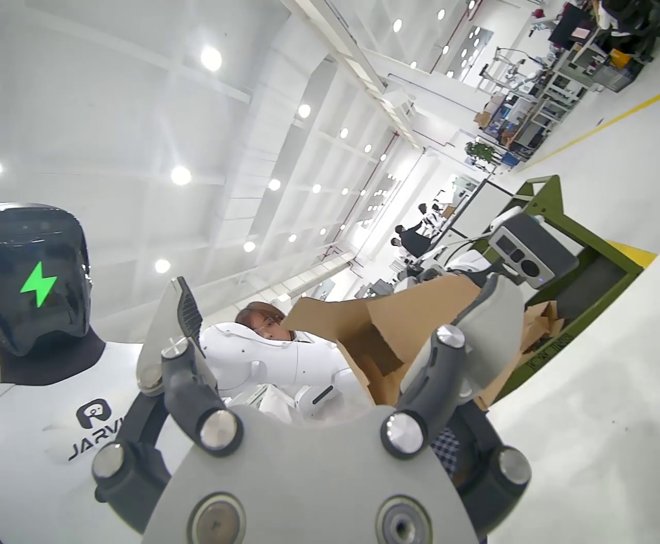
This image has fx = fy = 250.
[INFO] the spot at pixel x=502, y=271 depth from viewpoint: 0.27 metres
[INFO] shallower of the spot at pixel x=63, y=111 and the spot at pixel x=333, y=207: the spot at pixel x=63, y=111
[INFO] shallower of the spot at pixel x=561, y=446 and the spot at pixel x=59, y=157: the spot at pixel x=561, y=446
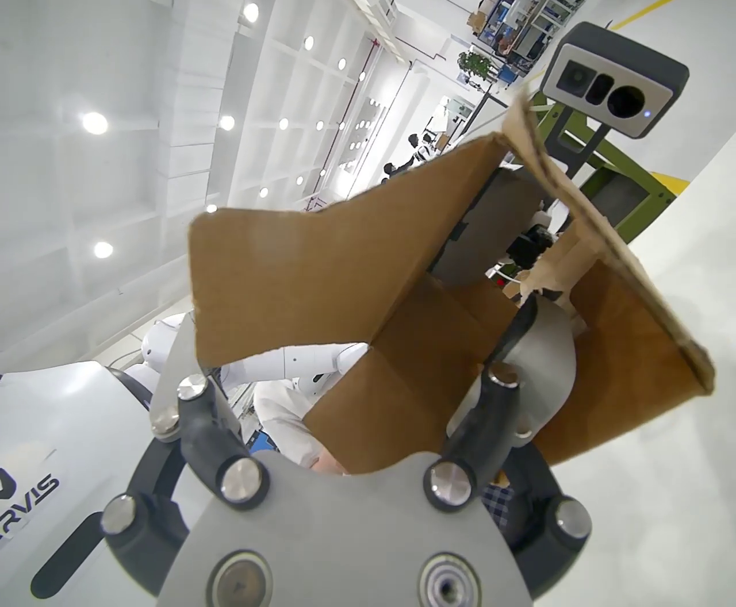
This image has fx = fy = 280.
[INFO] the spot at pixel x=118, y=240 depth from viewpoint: 3.56 metres
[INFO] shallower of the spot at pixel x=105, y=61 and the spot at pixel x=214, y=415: the spot at pixel x=214, y=415
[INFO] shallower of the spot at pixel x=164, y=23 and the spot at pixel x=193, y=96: the spot at pixel x=164, y=23
